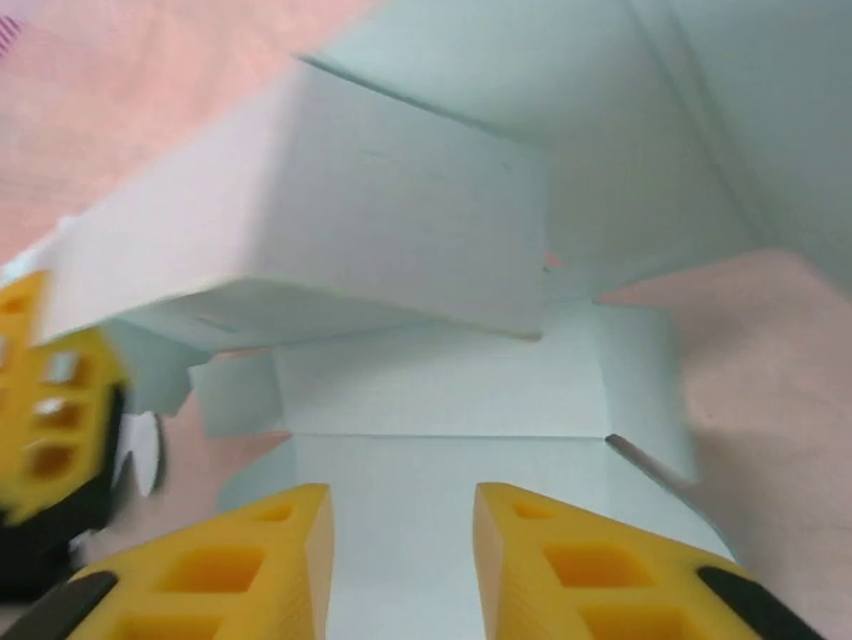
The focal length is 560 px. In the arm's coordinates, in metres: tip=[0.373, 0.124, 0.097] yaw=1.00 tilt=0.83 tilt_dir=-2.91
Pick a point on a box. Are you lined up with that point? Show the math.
Box: pixel (442, 387)
Where the gripper would land if it went straight down: (591, 438)
Offset right in the picture ~ -0.052 m
Offset up in the picture ~ 0.013 m
Picture right, in the arm's axes = (cos(yaw), sin(yaw)) = (cos(1.00), sin(1.00)) = (0.540, 0.841)
Picture up, in the arm's axes = (-sin(yaw), cos(yaw)) = (-0.841, 0.540)
Move = offset right * picture right + offset up * picture up = -0.052 * (0.540, 0.841) + 0.013 * (-0.841, 0.540) = (-0.039, -0.037) m
Target = tip + move = (0.373, 0.124) + (-0.039, -0.037) = (0.334, 0.087) m
Distance to move = sqrt((-0.039)**2 + (-0.037)**2) = 0.054 m
Lined up (within 0.02 m)? 0.054 >= 0.02, so no
